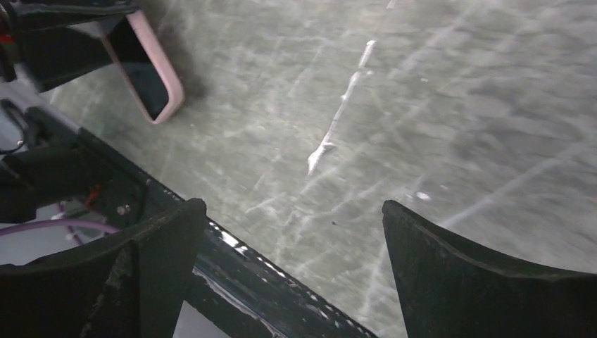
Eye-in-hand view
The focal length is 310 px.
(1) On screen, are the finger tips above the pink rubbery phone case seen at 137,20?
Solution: no
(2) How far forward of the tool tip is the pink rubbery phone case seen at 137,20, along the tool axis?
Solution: approx. 163 millimeters
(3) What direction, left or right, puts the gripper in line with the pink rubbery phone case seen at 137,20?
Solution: left
